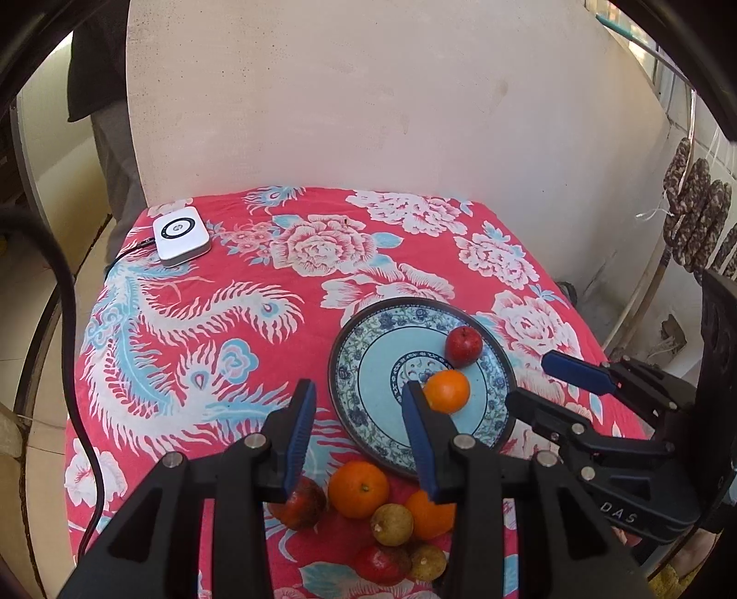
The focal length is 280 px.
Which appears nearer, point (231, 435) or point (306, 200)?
point (231, 435)

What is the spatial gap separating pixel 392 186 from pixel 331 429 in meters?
0.36

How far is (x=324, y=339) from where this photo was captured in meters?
0.22

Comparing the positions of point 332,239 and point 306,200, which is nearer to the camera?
point 332,239

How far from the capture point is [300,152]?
12.78 inches

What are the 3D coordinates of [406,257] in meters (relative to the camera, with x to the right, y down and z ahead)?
(0.055, -0.064, 0.303)

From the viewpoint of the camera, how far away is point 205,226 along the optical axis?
0.954ft

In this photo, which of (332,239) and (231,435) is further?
(332,239)

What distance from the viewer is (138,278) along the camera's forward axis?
0.23 m

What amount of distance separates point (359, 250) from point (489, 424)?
0.691ft

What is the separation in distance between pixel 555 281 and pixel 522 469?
90.7cm

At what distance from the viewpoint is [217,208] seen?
316 mm

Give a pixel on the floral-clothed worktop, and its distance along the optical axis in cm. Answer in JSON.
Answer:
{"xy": [323, 249], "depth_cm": 28.8}

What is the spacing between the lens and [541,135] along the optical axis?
0.35 meters

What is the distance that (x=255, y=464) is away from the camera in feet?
0.22

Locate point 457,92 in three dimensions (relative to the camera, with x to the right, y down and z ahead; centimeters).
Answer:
(14.4, -31.7, 29.0)

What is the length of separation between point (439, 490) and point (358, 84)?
393mm

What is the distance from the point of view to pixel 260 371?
0.634ft
